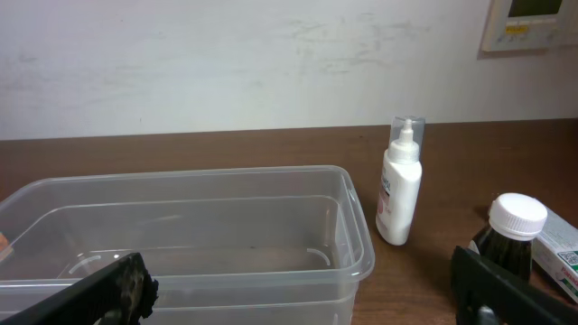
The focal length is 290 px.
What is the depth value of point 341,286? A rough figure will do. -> approximately 18 cm
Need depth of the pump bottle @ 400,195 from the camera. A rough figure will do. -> approximately 29 cm
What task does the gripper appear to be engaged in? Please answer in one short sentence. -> The gripper appears to be moving tabletop items into or out of a clear plastic bin.
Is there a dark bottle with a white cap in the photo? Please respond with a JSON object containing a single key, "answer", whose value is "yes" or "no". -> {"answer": "yes"}
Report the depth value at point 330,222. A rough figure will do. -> approximately 31 cm
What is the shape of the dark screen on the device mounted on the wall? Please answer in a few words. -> Roughly rectangular
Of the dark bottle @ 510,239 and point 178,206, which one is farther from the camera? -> point 178,206
